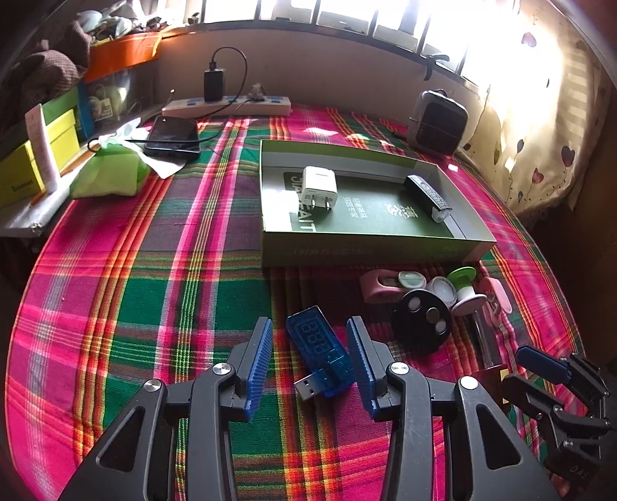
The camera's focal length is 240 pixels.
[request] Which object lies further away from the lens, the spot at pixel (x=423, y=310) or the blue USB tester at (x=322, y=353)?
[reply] spot at pixel (x=423, y=310)
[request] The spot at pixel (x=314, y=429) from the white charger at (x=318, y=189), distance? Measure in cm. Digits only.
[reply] 18.6
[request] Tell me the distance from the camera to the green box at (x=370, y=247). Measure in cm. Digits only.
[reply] 16.8
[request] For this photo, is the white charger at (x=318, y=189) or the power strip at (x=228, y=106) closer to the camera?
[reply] white charger
